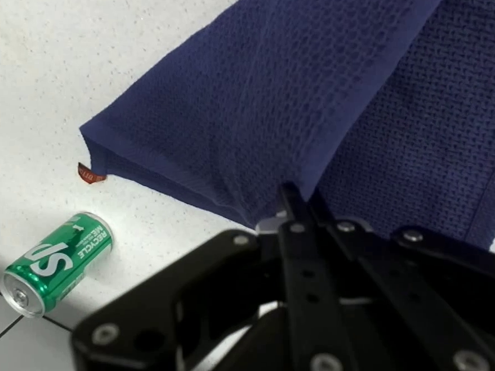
Q: Based on the image, is the green can located at (59, 265) more than 2.5 centimeters across?
Options: No | Yes
A: Yes
Q: Does the green can located at (59, 265) need moving right or left to be centred horizontally in the frame?
Options: right | left
A: right
